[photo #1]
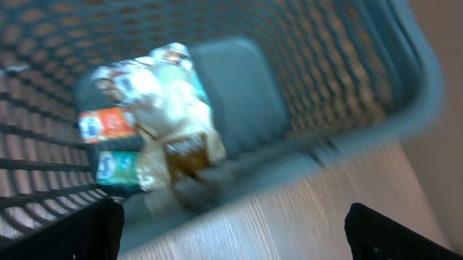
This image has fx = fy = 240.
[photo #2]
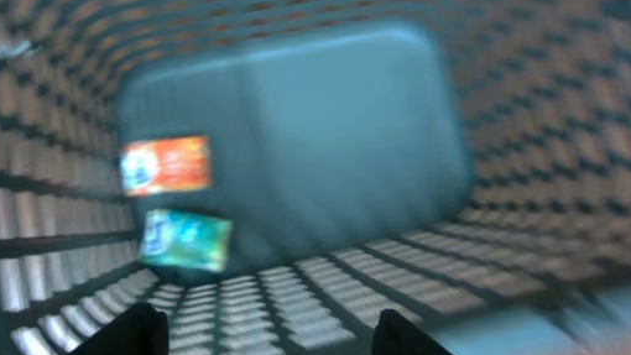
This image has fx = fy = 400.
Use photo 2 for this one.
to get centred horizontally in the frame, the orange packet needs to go right.
